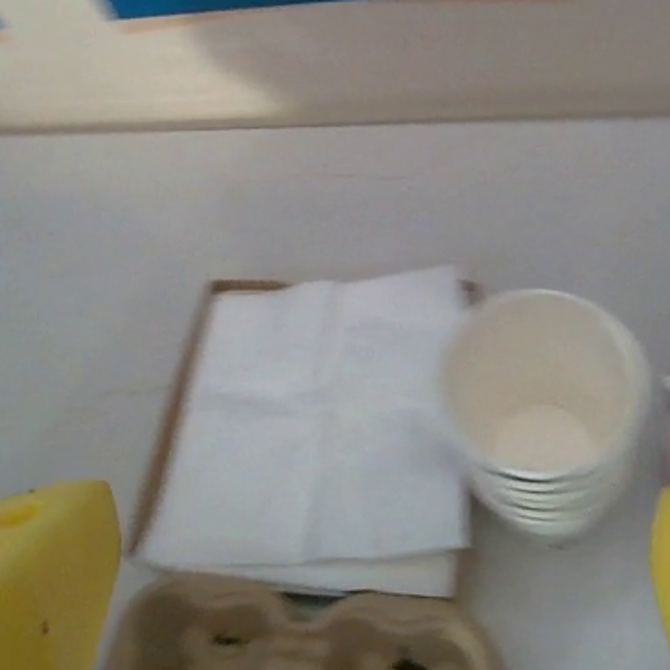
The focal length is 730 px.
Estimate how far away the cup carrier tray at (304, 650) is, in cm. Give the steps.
Physical size ~ 20.1 cm
Edge pixels: (118, 637), (486, 637)
Apparent size = 486 - 118 = 368 px
Depth = focal length * physical size / apparent size = 730 * 20.1 / 368 = 39.9 cm
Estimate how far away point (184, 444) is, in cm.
48.9
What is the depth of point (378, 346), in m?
0.503
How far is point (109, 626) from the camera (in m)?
0.473
